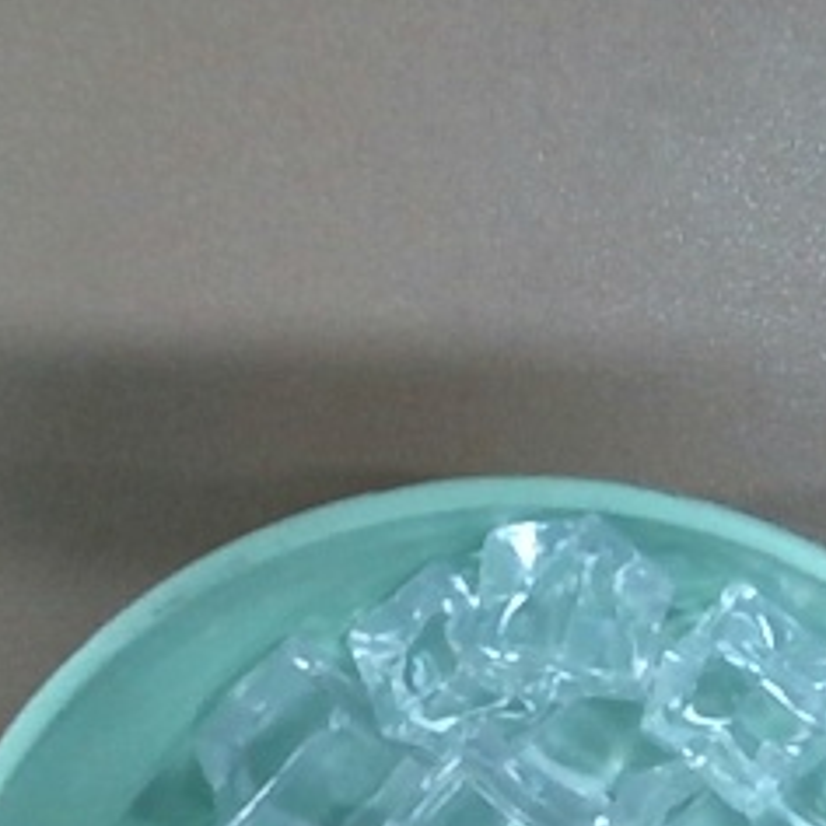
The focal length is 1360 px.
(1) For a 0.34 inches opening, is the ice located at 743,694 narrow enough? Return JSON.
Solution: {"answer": false}
